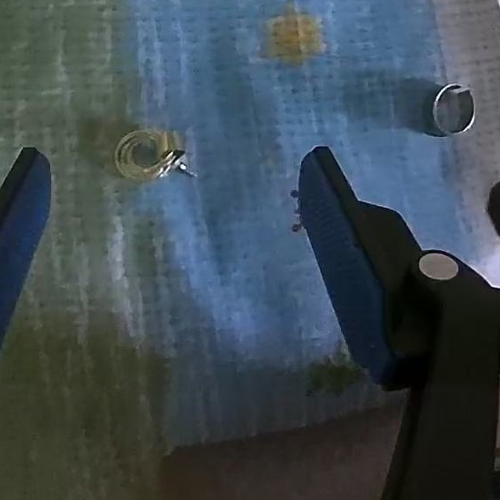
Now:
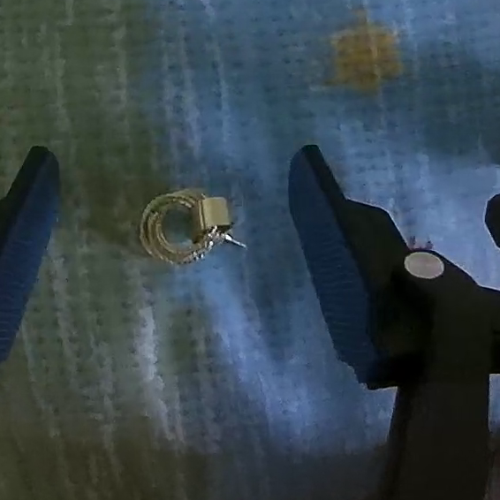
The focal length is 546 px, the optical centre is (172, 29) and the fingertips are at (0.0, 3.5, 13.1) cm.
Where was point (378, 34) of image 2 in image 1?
[304, 21]
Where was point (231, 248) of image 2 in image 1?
[186, 177]
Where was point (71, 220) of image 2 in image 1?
[64, 145]
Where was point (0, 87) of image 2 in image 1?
[15, 48]
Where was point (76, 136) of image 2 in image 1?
[71, 86]
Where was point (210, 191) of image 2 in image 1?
[170, 132]
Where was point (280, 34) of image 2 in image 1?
[228, 18]
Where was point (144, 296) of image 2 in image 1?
[116, 207]
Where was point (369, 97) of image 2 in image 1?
[297, 68]
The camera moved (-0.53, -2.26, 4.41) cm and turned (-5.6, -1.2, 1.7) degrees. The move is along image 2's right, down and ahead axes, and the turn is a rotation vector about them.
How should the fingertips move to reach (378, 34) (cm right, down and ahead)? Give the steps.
Match in image 1: (304, 21)
Lens distortion: large, but it mostly cancels out here
With the camera's turn undone = (304, 21) rotated by (5.6, 1.2, -1.7) degrees = (316, -37)
Disparity in y = -37 - 34 = -71 px
Pixels from centre = -37 - 29 = -66 px
Depth = (focal length * move down - pixels from centre * move ahead) / disparity = (546 * (-2.26) - (-66) * 4.41) / (-71) = (-1233.96 - (-291.06)) / (-71) = -942.9 / (-71) = 13.3 cm
Right of the camera: about 5.3 cm
Down from the camera: about 0.1 cm
From the fingertips = (right, down, depth) - fingertips = (5.3, 0.1, 13.3) - (0.0, 3.5, 13.1) = (5.3, -3.4, 0.2) cm
Is that point where the fingertips would close? no
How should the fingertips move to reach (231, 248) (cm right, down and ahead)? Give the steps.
Match in image 1: (186, 177)
Lens distortion: large, but it mostly cancels out here
With the camera's turn undone = (186, 177) rotated by (5.6, 1.2, -1.7) degrees = (201, 120)
Disparity in y = 120 - 248 = -128 px
Pixels from centre = 120 - 29 = 91 px
Depth = (focal length * move down - pixels from centre * move ahead) / disparity = (546 * (-2.26) - 91 * 4.41) / (-128) = (-1233.96 - 401.31) / (-128) = -1635.27 / (-128) = 12.8 cm
Right of the camera: about 1.5 cm
Down from the camera: about 5.4 cm
From the fingertips = (right, down, depth) - fingertips = (1.5, 5.4, 12.8) - (0.0, 3.5, 13.1) = (1.5, 1.9, -0.3) cm
Is that point where the fingertips would close? maybe
